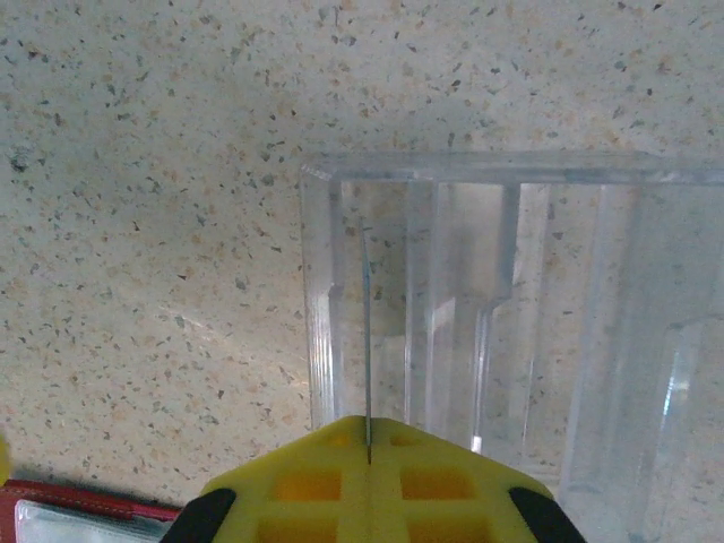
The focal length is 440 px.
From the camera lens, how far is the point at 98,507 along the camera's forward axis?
0.566ft

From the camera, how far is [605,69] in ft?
0.374

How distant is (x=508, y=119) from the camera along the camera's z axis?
12.0cm

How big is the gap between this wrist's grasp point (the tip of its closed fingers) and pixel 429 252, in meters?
0.061

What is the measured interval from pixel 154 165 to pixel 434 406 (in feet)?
0.388

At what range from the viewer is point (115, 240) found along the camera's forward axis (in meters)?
0.145

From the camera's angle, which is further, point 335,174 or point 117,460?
point 117,460

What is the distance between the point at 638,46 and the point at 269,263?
0.117m

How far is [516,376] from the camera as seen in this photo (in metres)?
0.140

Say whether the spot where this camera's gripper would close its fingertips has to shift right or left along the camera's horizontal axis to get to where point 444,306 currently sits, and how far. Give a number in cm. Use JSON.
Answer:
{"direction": "right", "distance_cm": 2.3}

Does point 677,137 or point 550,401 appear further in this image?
point 550,401

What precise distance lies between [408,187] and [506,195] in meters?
0.028

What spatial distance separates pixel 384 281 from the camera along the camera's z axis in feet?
0.450

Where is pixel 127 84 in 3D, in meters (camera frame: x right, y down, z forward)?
(-0.070, -0.057, 0.130)

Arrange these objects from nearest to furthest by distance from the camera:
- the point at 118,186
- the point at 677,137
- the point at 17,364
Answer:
the point at 677,137 < the point at 118,186 < the point at 17,364

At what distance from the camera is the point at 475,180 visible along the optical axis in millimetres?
126

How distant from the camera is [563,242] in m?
0.127

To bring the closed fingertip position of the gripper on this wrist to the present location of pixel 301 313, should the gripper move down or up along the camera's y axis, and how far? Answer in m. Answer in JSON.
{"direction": "up", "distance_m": 0.022}

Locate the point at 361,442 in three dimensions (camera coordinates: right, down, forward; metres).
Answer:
(0.000, 0.029, 0.078)

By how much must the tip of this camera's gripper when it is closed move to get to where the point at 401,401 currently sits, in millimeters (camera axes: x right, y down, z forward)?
(11, 7, 55)

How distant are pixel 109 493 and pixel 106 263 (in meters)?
0.098

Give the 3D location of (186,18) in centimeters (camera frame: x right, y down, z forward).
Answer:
(-5.0, -7.2, 12.3)

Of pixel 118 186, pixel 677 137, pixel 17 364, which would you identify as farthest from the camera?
pixel 17 364

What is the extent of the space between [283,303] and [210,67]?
73 millimetres

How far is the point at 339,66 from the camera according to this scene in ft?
0.400

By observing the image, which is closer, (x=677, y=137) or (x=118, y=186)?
(x=677, y=137)
